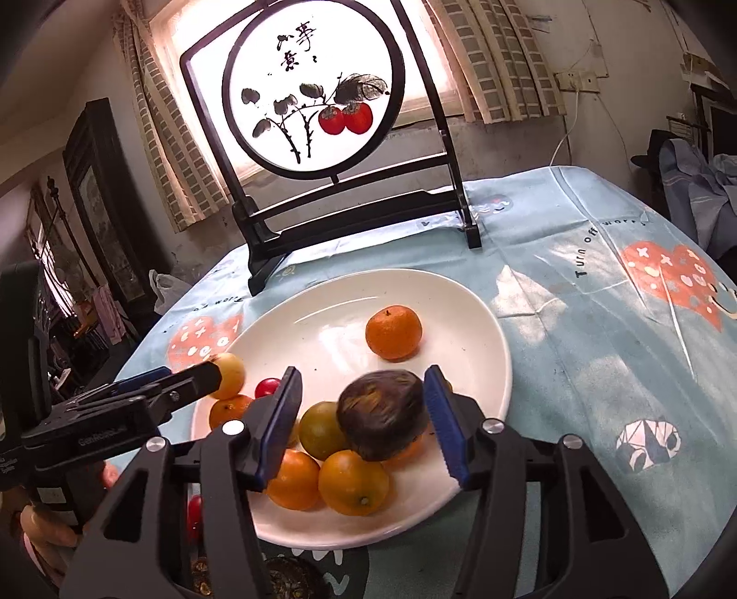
Is the dark wrinkled fruit @ column 381, row 415 less than 200 mm out from the lens?
=> yep
How far is the oranges @ column 353, row 482 from where the picture was taken? Reply in plain English.
=> The oranges @ column 353, row 482 sits about 115 mm away.
For this image, determine the depth of the white oval plate @ column 461, row 304. Reply in plain English.
=> The depth is 220 mm.
Taking depth into account, what's the distance between the oranges @ column 353, row 482 and the dark wrinkled fruit @ column 381, row 415? Reply in plain English.
=> Around 38 mm.
Can you tell if the black framed round screen @ column 353, row 220 is closer to the camera than the yellow spotted fruit @ column 231, row 369?
=> nope
Okay, point column 371, row 306 versus point column 237, row 442: which one's closer to the camera? Reply in plain English.
=> It looks like point column 237, row 442 is nearer.
Not the pixel distance, the real one: how far is point column 427, row 184 from the black framed round screen @ column 353, row 220? Reply in plain English.
=> It comes to 643 mm.
